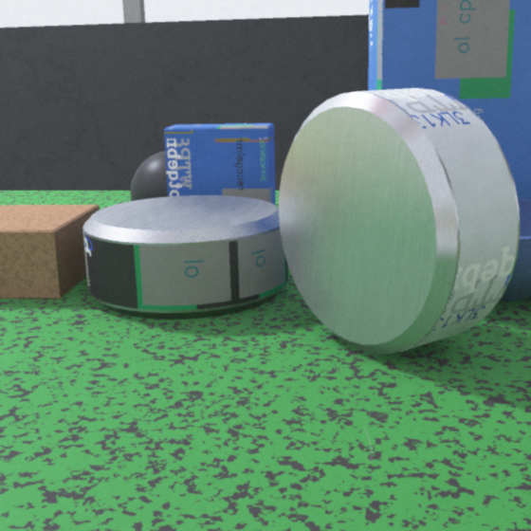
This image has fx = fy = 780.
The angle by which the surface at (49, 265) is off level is 90 deg.
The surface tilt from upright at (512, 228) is 6 deg.
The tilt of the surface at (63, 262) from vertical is 0 deg.
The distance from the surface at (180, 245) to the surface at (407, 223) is 4 in.
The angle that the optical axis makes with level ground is 15 deg.
